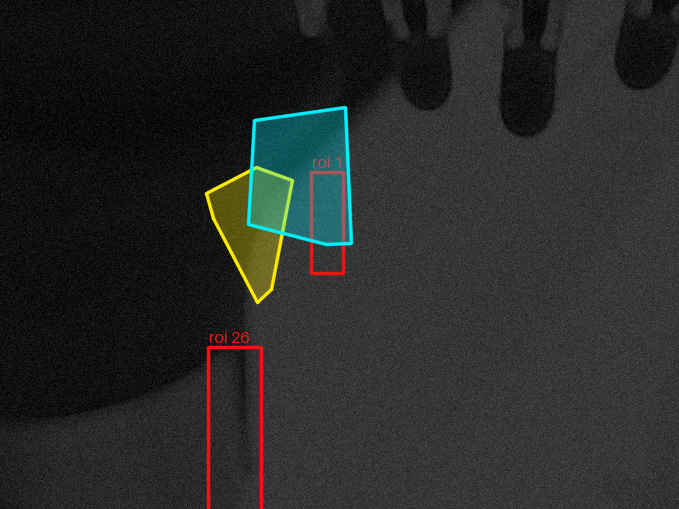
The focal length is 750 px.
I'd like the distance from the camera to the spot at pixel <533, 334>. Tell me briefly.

It's about 351 mm away.

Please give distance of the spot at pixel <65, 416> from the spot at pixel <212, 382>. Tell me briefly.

Approximately 13 mm.

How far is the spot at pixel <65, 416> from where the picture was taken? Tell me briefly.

I'd say 72 mm.

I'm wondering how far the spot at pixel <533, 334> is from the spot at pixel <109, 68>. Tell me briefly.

My estimate is 320 mm.

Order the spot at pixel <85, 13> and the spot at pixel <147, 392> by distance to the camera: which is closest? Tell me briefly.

It's the spot at pixel <85, 13>.

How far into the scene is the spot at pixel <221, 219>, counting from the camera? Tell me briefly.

Roughly 64 mm from the viewpoint.

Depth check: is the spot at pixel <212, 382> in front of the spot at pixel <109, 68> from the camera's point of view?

no

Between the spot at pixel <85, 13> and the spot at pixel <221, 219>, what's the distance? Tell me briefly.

Close to 19 mm.

